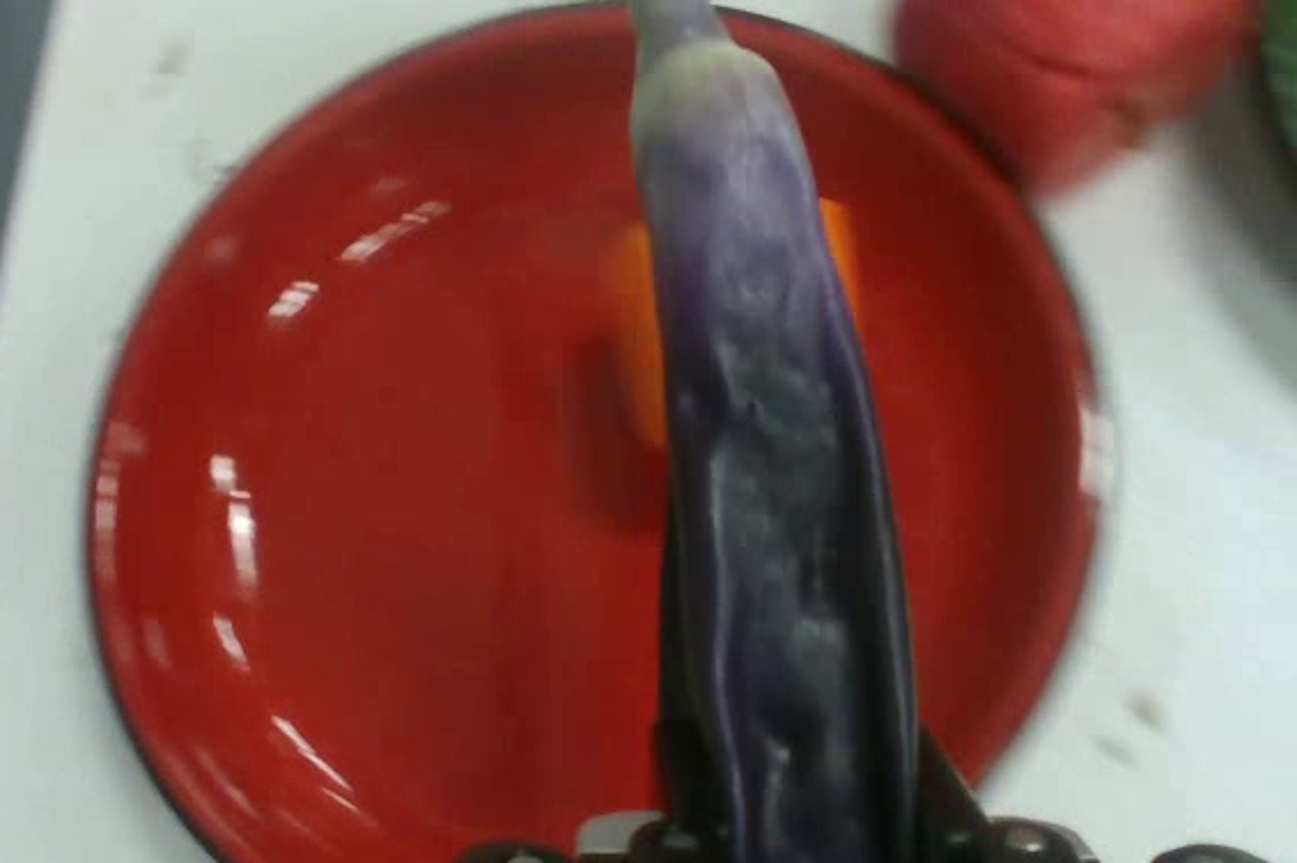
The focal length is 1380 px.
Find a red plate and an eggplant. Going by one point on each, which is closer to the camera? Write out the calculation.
Red plate: pixel (382, 499), depth ≈ 36.9 cm
Eggplant: pixel (795, 609), depth ≈ 16.1 cm
Compare the depths: 16.1 < 36.9
Closer to the camera: eggplant
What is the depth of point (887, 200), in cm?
34.4
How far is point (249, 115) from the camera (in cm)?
40.3
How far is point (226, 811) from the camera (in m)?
0.33
